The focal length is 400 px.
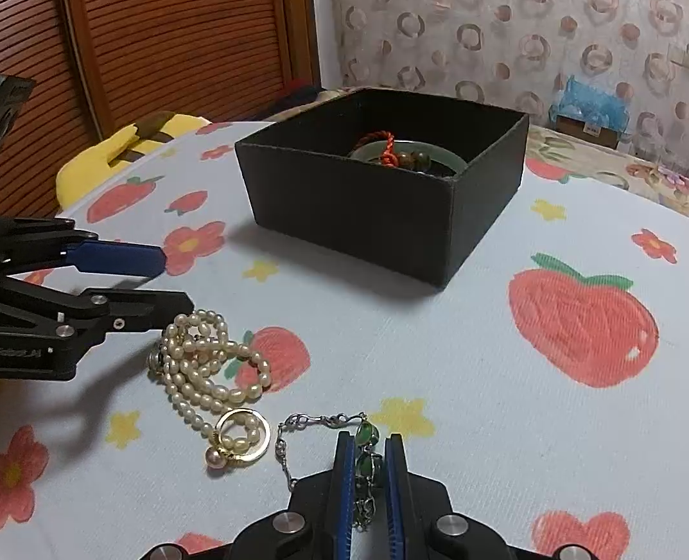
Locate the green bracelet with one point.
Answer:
(366, 463)

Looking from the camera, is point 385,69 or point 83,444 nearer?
point 83,444

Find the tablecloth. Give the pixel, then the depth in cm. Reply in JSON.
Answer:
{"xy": [500, 431], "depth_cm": 12.3}

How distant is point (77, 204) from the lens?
354 millimetres

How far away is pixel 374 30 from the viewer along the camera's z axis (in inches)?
73.95

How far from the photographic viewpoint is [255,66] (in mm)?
1124

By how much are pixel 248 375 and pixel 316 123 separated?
174 millimetres

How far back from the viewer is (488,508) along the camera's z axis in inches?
4.03

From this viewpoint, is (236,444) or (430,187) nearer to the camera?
(236,444)

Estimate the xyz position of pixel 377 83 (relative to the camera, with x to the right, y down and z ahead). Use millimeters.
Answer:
(171, -1144, 2084)

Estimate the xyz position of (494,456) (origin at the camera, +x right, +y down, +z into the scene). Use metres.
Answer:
(0.050, 0.058, 0.116)

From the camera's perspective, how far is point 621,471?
0.333ft

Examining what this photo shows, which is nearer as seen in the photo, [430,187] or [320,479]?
[320,479]

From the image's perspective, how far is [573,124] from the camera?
1466 millimetres

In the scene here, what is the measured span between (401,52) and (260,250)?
82.98 inches

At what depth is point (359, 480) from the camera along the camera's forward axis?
0.368 feet

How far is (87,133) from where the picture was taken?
756 millimetres

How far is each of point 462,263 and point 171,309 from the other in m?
0.142

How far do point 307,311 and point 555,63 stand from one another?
2.009 metres
